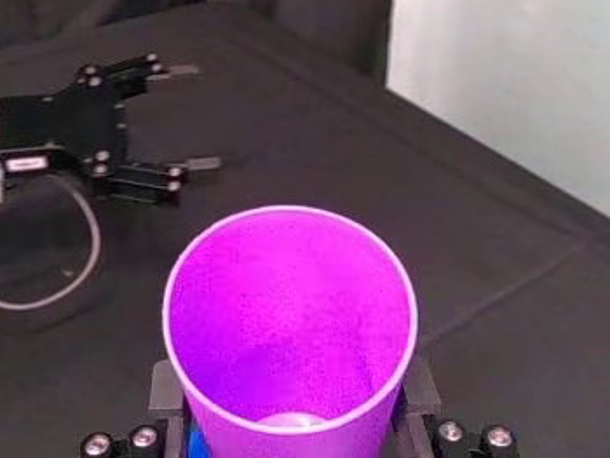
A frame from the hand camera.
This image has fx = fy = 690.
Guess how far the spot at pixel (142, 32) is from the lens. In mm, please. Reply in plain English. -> In camera coordinates, the spot at pixel (142, 32) has a depth of 802mm.
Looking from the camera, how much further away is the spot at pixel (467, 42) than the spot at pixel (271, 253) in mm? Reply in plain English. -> With the spot at pixel (271, 253) set to zero depth, the spot at pixel (467, 42) sits at 772mm.
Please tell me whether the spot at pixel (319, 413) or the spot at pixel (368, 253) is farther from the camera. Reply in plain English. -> In this photo, of the spot at pixel (319, 413) and the spot at pixel (368, 253), the more distant one is the spot at pixel (319, 413).
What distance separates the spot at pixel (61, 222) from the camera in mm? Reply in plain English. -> The depth of the spot at pixel (61, 222) is 516mm.
